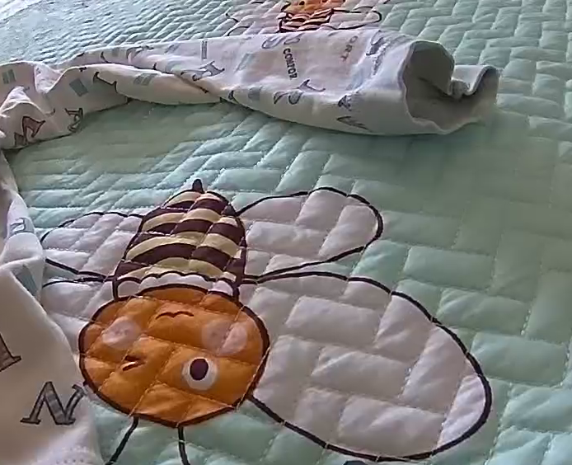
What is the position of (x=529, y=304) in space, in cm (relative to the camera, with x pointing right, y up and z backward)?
(7.4, -1.9, -17.5)

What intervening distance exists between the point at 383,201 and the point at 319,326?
0.202 feet

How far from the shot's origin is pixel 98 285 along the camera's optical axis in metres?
0.225

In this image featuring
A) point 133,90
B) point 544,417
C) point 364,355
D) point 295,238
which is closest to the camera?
point 544,417

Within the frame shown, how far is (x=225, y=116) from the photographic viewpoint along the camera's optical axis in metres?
0.314

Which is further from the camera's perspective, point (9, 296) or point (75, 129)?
point (75, 129)

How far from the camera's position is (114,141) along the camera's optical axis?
330 millimetres

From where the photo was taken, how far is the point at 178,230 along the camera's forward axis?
23.9 centimetres

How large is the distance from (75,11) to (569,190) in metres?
0.627

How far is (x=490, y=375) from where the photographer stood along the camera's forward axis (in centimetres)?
15.9

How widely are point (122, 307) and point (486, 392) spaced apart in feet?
0.417

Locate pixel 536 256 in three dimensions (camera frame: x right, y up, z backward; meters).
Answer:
(0.082, -0.005, -0.188)

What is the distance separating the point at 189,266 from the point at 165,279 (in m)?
0.010

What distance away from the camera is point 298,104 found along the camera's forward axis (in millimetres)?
268

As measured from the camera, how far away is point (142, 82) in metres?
0.343

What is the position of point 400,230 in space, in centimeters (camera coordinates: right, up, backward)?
(4.0, 0.1, -21.2)

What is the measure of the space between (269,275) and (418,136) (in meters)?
0.094

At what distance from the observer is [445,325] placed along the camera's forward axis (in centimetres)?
17.6

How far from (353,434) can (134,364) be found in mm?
76

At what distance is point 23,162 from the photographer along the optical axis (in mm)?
345

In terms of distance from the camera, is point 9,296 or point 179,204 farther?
point 179,204

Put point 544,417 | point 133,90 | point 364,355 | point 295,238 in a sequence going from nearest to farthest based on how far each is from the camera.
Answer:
1. point 544,417
2. point 364,355
3. point 295,238
4. point 133,90

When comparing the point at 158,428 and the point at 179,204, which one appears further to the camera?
the point at 179,204
